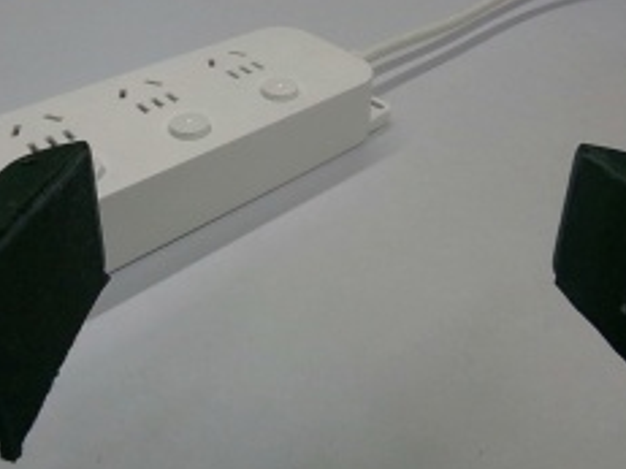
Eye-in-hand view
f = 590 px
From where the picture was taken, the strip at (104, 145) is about 19.8 centimetres away.
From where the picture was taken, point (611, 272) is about 9.2 centimetres away.
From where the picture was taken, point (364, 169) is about 24.7 centimetres away.
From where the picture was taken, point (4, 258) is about 7.2 centimetres away.
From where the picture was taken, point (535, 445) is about 15.8 centimetres away.
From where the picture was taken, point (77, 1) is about 37.6 centimetres away.
